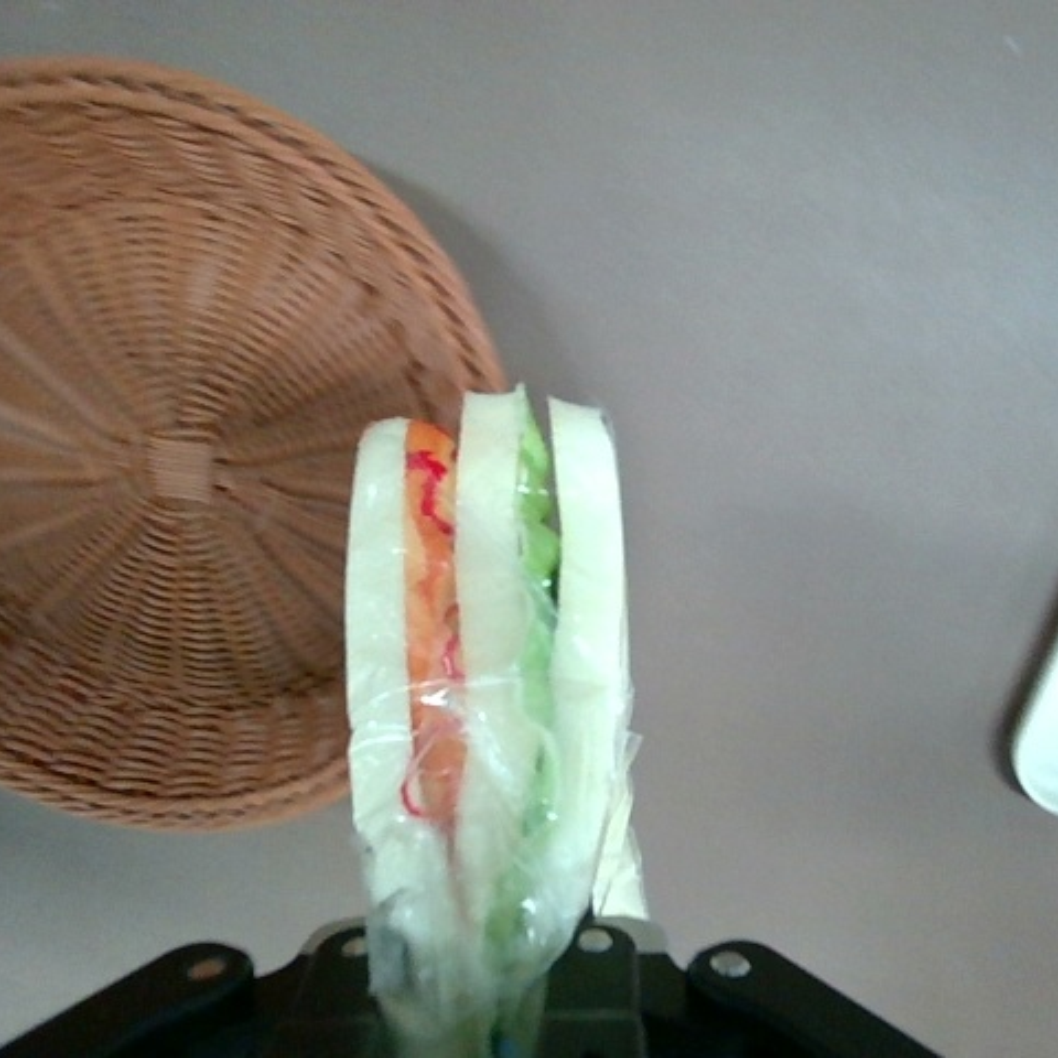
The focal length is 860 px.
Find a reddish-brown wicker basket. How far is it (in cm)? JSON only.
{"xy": [170, 298], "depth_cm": 34.4}
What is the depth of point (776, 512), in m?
0.377
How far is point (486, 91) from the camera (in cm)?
33.6
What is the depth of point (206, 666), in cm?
38.2
